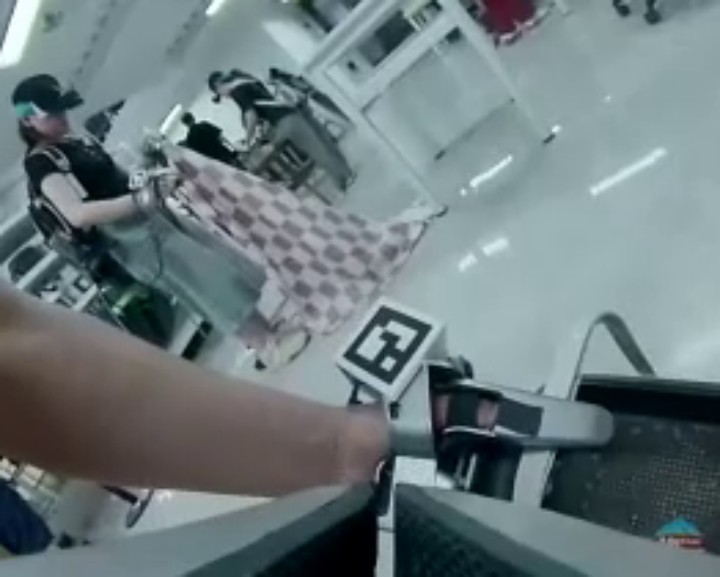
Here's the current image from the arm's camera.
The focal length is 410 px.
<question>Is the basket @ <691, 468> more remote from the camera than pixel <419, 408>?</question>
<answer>Yes</answer>
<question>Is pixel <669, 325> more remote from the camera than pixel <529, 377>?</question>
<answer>No</answer>
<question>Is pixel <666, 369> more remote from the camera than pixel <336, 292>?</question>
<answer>No</answer>
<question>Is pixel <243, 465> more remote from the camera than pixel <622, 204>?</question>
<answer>No</answer>
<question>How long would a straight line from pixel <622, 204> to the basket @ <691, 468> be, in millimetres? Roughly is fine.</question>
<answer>736 millimetres</answer>
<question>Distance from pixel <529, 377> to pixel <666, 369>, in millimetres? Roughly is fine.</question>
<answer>273 millimetres</answer>
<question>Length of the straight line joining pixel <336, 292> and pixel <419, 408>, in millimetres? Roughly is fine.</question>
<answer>1430 millimetres</answer>
